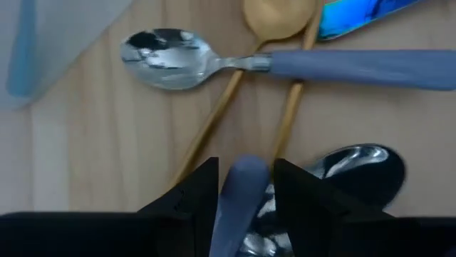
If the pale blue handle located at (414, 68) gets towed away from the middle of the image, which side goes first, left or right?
right
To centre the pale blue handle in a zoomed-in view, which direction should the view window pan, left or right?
right
